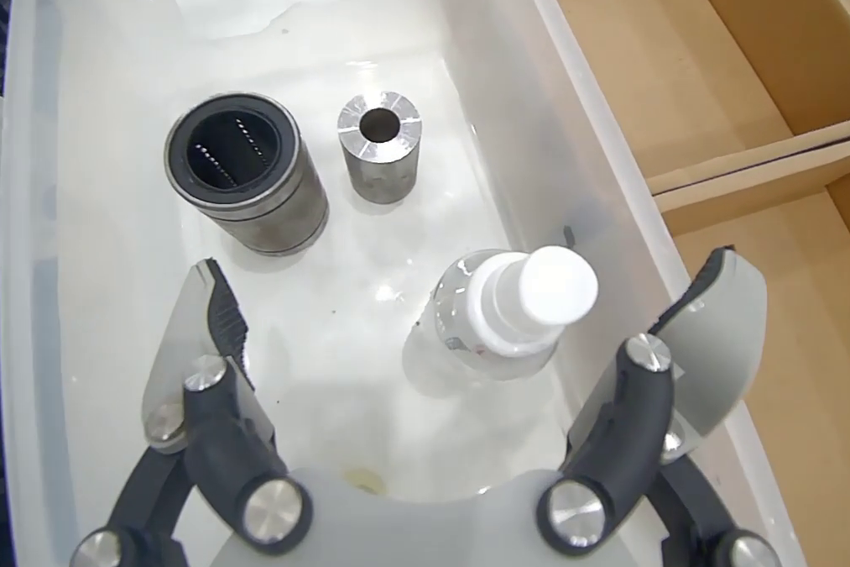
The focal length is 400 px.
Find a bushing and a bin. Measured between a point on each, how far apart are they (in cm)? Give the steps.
Bushing: pixel (380, 147), depth ~ 17.7 cm
Bin: pixel (29, 214), depth ~ 11.8 cm
Gap in the image plane ~ 10.4 cm
Depth gap = 17.7 - 11.8 = 5.9 cm
Total distance = sqrt(gap in the image plane**2 + depth gap**2) = sqrt(10.4**2 + 5.9**2) = 12.0 cm
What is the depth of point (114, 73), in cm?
18.8
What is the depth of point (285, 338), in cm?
19.8
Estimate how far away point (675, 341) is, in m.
0.085
